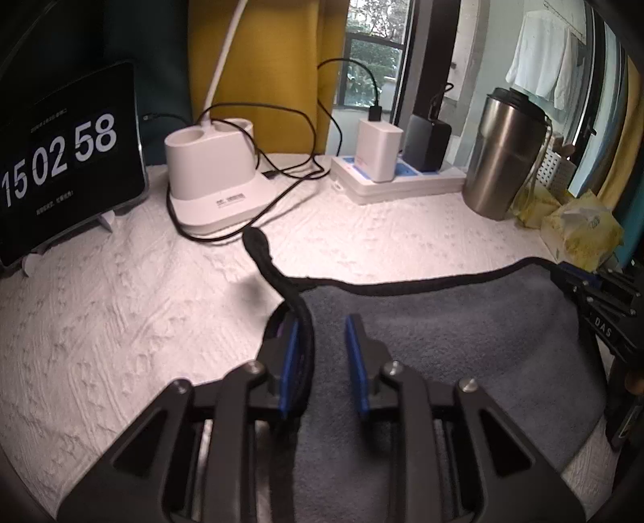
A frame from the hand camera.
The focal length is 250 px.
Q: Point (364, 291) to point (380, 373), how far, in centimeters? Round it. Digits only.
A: 9
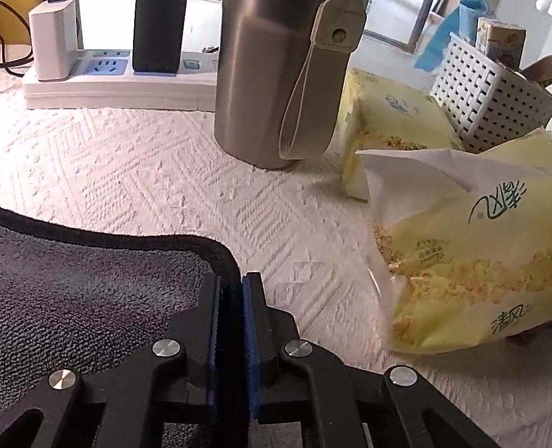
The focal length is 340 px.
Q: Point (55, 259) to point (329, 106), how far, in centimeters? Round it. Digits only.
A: 16
